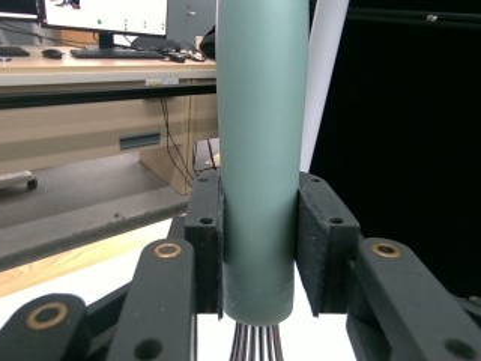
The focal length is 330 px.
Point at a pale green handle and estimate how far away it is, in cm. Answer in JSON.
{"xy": [263, 26], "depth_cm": 7.9}
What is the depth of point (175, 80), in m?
1.511
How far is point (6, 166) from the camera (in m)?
1.306
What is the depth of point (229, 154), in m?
0.091
